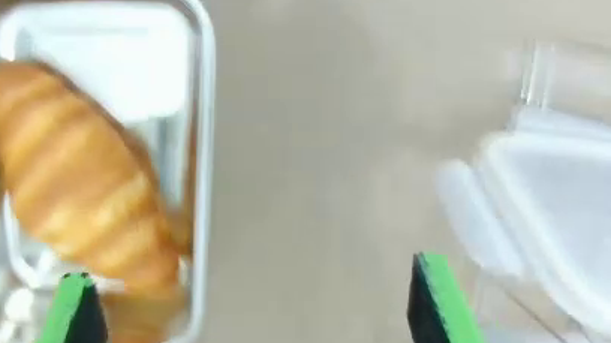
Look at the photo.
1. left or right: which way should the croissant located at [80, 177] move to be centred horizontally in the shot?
right
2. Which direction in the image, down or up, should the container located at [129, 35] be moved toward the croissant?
down
